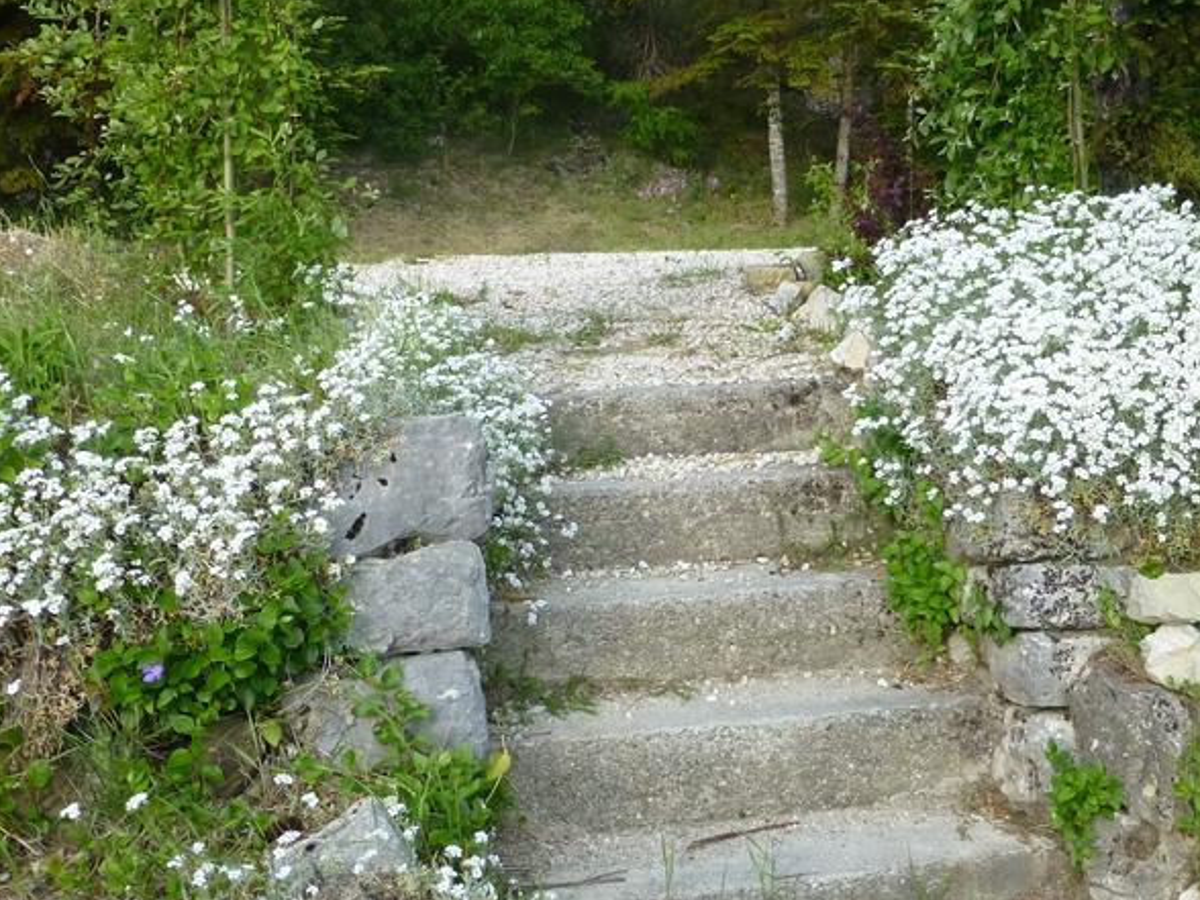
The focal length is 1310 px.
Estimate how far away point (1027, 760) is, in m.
3.410
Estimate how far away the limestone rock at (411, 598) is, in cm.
326.4
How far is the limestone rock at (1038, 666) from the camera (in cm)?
342.4
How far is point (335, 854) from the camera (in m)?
2.602
